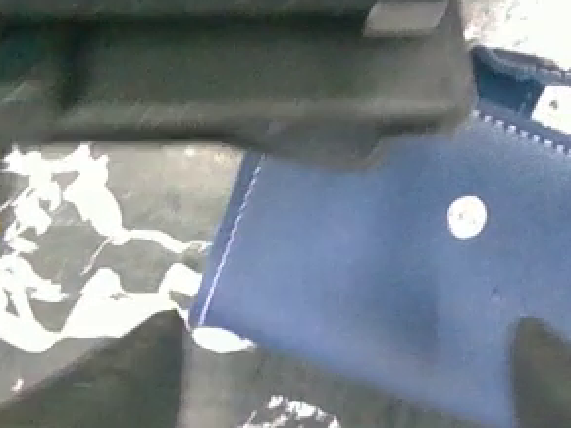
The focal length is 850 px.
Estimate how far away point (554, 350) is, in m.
0.12
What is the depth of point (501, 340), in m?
0.20
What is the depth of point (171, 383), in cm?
14.5
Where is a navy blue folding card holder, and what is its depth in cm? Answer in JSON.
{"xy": [379, 273], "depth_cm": 19.3}
